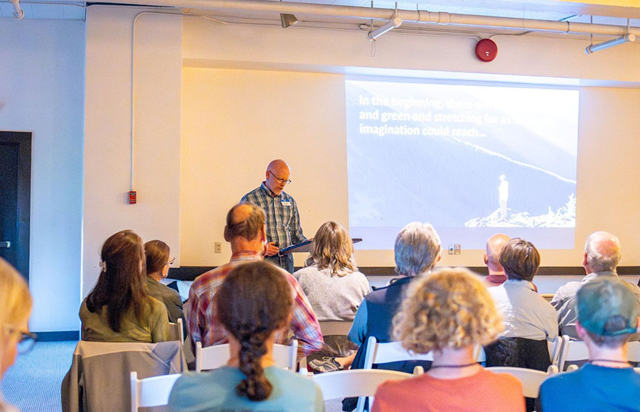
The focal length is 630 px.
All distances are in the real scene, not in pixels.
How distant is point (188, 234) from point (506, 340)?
4.03 m

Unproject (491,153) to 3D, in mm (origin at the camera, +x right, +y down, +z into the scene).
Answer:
(1894, -587, 7012)

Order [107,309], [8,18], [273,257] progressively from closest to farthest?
[107,309] < [273,257] < [8,18]

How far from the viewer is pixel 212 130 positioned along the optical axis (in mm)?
6379

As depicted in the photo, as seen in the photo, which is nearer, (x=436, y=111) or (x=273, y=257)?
(x=273, y=257)

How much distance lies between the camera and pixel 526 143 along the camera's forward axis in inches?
280

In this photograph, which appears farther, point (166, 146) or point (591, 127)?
point (591, 127)

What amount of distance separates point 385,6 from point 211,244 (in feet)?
9.32

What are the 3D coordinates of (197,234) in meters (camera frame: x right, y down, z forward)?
(-1.23, 0.29, 6.33)

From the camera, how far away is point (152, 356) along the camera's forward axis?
2531 mm

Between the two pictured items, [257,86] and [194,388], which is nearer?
[194,388]

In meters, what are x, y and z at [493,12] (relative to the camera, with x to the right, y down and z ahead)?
(1.66, -1.86, 6.09)

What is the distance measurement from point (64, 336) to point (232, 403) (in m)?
5.45

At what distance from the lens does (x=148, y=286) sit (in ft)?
11.1

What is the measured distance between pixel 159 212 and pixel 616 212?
203 inches

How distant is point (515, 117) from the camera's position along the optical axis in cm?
707

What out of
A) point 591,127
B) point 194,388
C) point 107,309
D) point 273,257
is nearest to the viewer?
point 194,388

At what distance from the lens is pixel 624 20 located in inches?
239

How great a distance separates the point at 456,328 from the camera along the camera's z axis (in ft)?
5.20

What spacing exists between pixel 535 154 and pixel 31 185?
5.34 metres

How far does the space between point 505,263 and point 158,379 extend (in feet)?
6.04

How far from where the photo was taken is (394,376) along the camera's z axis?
6.64 ft

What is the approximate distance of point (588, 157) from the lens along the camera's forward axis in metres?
7.30
